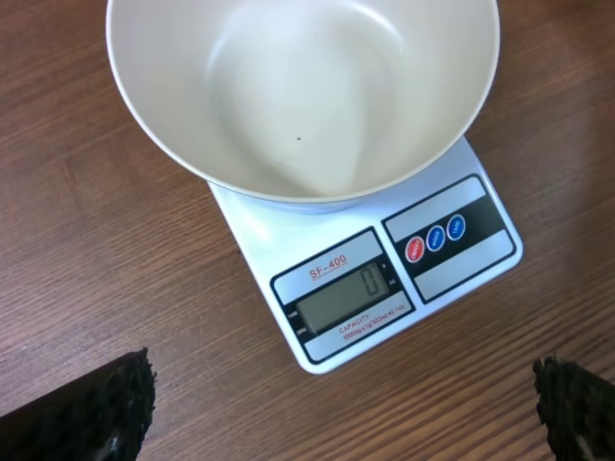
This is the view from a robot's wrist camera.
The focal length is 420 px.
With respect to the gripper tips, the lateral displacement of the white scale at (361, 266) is four millimetres to the right.
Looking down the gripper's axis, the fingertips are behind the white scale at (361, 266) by one hundred thirty-seven millimetres.
